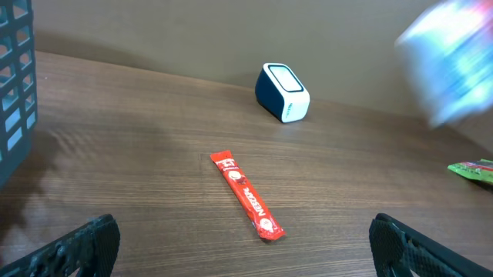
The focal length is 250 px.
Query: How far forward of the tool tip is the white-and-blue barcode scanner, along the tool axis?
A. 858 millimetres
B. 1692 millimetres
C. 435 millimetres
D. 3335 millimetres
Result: C
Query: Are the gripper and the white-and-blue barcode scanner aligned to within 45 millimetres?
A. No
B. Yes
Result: A
